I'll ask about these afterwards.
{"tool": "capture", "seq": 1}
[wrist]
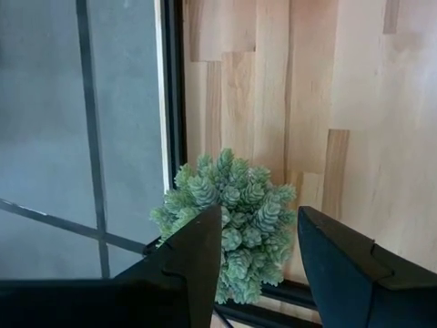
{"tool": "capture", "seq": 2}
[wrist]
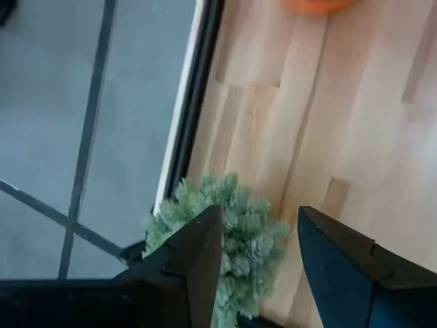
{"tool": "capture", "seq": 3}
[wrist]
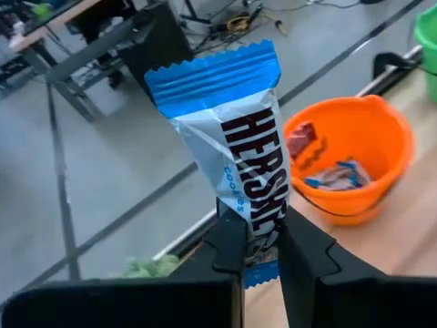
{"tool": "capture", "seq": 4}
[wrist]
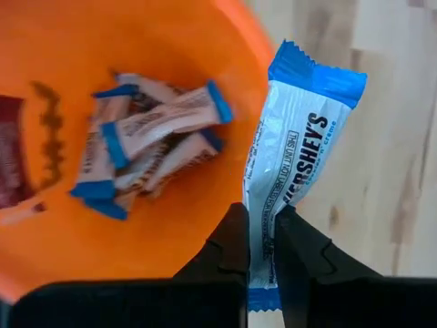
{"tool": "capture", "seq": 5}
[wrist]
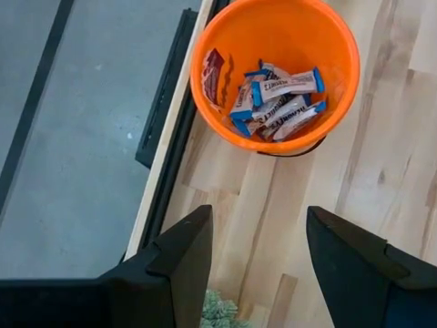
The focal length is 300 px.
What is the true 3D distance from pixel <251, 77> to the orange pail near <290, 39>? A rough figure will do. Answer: approx. 3 inches
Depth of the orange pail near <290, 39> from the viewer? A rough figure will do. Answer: approx. 14 inches
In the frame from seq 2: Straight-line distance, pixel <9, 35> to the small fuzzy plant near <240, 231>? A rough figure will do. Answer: approx. 87 inches
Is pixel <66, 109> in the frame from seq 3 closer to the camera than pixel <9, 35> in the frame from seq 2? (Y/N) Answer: N
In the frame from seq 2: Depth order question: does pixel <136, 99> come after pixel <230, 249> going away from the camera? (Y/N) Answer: Y
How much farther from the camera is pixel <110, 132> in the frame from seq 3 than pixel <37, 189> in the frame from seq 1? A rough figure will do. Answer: 24 inches
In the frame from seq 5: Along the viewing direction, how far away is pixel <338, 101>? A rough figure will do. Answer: approx. 12 inches
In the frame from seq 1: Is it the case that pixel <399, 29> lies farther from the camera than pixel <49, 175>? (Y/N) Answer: N
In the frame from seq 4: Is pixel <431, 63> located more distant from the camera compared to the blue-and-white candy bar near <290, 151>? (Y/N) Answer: Y
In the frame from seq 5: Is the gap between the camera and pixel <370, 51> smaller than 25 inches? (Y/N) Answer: Y
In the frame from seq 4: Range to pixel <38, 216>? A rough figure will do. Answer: approx. 7 inches
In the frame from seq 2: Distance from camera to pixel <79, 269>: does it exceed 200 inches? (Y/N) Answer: N
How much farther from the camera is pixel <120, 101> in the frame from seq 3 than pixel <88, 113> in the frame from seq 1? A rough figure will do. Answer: 48 inches
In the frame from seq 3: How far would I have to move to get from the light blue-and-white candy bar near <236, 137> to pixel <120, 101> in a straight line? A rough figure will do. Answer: approx. 118 inches
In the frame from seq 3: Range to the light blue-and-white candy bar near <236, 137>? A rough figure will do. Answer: approx. 3 inches
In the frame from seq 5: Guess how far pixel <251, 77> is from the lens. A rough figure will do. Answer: approx. 16 inches
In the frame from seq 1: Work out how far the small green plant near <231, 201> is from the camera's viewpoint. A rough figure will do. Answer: approx. 10 inches
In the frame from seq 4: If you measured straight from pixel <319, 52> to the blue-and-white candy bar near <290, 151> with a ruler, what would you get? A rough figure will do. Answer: approx. 8 inches
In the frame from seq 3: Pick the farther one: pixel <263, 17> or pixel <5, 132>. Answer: pixel <5, 132>
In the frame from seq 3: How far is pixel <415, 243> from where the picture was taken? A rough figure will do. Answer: approx. 15 inches
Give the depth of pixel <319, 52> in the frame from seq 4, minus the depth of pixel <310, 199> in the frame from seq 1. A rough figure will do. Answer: -4 inches
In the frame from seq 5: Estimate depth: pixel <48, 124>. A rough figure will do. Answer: approx. 58 inches
